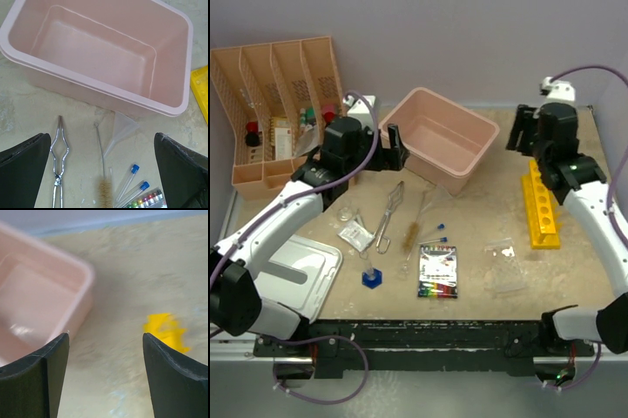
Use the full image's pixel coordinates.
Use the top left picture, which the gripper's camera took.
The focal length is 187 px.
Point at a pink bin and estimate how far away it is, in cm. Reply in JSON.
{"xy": [98, 89], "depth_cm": 25.9}
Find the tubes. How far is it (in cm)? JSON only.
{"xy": [127, 181], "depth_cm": 38.1}
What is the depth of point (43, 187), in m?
0.327
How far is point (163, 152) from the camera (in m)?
0.123
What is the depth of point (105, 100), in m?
0.324
